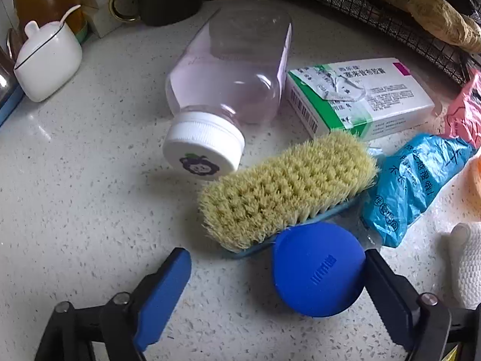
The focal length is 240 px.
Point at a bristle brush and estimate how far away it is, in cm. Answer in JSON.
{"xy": [289, 189], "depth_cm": 10.4}
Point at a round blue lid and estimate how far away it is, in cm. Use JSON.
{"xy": [318, 269], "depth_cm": 9.5}
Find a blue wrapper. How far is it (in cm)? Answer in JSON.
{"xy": [411, 189], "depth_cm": 10.7}
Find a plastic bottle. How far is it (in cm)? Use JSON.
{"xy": [228, 82], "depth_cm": 10.4}
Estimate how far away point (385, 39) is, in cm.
20.9
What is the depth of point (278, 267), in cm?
9.5
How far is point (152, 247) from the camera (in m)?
0.113
